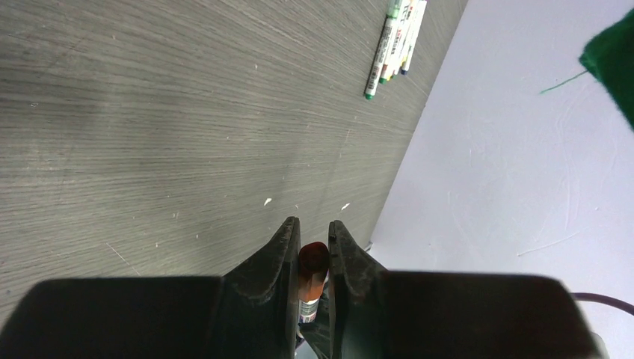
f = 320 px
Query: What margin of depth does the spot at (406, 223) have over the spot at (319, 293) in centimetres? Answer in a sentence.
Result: The spot at (406, 223) sits deeper in the scene than the spot at (319, 293), by 63.2 centimeters.
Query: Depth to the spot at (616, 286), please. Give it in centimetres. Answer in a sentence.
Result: Seen from the camera, the spot at (616, 286) lies at a depth of 60.3 centimeters.
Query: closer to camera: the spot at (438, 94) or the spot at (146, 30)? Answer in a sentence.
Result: In the comparison between the spot at (438, 94) and the spot at (146, 30), the closer to the camera is the spot at (146, 30).
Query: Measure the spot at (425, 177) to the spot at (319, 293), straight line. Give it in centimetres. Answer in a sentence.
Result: Taking depth into account, the spot at (425, 177) and the spot at (319, 293) are 65.3 centimeters apart.
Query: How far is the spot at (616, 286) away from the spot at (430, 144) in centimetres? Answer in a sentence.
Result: The distance from the spot at (616, 286) to the spot at (430, 144) is 43.7 centimeters.
